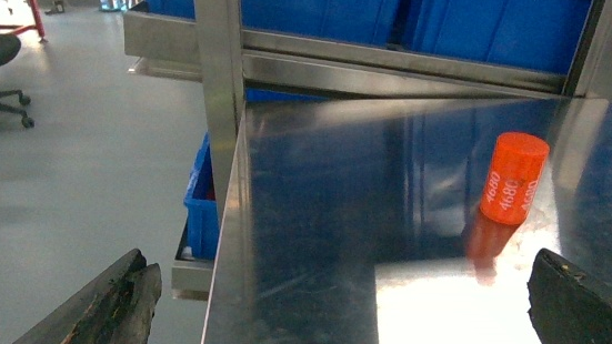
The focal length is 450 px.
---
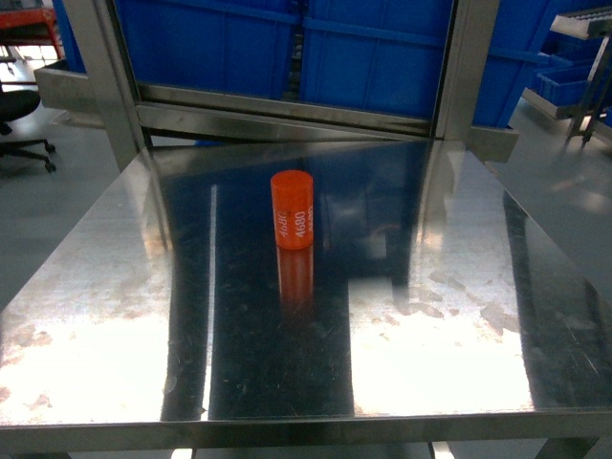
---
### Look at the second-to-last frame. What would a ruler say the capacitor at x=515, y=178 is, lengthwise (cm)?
9.4 centimeters.

